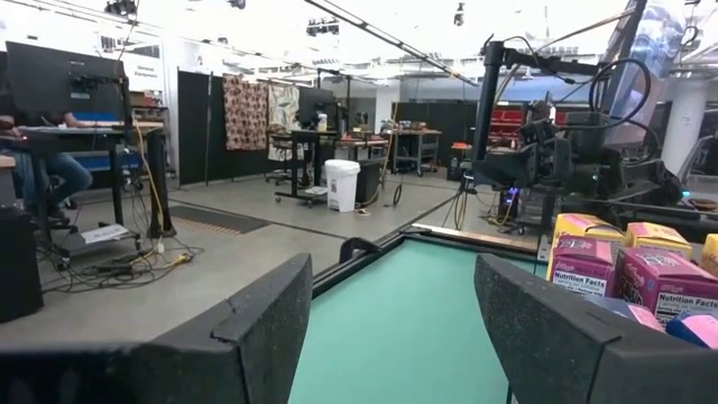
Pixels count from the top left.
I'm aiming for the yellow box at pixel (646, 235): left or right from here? right
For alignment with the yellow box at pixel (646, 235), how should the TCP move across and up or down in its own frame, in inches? 10.0 in right / 3.3 in down
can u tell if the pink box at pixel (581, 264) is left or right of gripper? right
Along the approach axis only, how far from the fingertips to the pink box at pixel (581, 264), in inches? roughly 5.6 in
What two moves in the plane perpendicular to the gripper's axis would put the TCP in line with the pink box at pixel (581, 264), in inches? 6.1 in right / 3.1 in down
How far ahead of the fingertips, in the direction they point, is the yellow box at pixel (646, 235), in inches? roughly 8.2 in
